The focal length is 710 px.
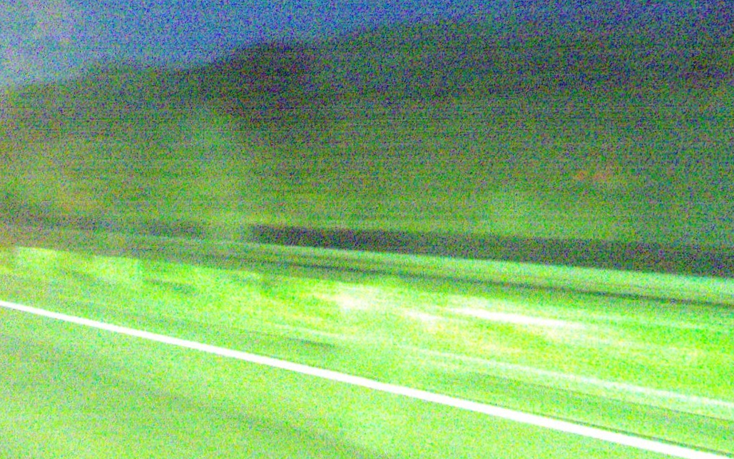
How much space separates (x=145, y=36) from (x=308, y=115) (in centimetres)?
312

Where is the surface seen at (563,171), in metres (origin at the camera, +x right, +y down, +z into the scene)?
(1.73, -0.52, 6.70)

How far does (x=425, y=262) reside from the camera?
6529mm

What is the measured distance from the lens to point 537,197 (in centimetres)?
680

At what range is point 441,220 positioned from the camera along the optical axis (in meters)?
7.34

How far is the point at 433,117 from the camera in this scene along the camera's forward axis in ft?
24.0

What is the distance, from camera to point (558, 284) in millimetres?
5710

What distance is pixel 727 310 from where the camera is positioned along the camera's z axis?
5250 millimetres

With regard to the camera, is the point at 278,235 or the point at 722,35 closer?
the point at 722,35

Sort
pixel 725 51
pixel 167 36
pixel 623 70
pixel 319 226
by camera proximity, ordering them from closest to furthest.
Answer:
1. pixel 725 51
2. pixel 623 70
3. pixel 319 226
4. pixel 167 36

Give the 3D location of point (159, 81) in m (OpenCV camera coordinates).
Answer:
(-2.86, -1.98, 9.44)

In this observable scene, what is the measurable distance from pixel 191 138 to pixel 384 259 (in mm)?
3639

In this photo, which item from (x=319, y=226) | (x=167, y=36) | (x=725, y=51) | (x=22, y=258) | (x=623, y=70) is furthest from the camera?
(x=22, y=258)

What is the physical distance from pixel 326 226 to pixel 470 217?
5.66 feet

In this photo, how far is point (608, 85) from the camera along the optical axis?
21.0ft

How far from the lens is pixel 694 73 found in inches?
240

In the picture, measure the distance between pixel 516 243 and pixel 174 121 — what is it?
188 inches

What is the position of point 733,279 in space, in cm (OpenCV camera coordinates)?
(238, 30, 512)

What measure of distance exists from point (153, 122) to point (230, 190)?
1636 millimetres

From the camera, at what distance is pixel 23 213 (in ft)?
38.2

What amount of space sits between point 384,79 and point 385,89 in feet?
0.59

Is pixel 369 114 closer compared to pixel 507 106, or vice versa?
pixel 507 106

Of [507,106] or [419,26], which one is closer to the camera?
[507,106]
